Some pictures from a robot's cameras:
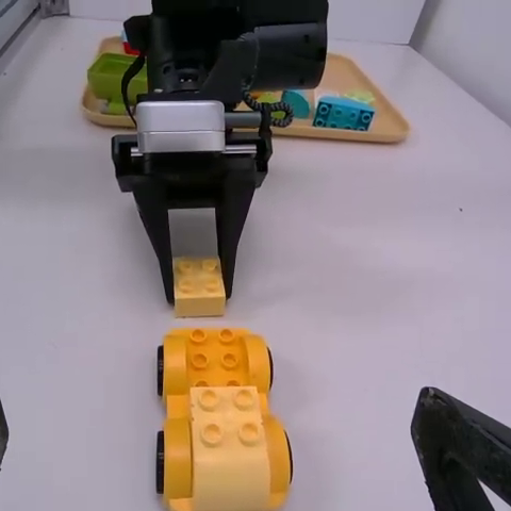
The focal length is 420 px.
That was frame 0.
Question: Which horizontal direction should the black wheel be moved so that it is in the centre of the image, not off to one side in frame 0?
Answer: right

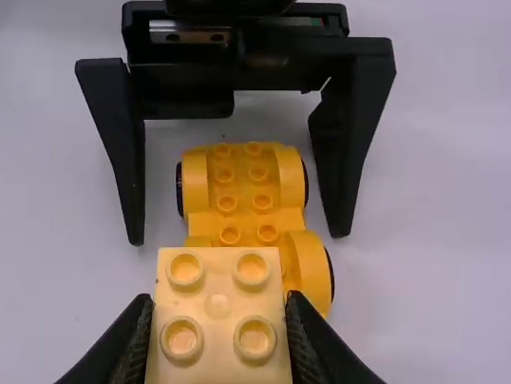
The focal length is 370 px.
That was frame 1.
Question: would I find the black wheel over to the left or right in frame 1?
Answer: left

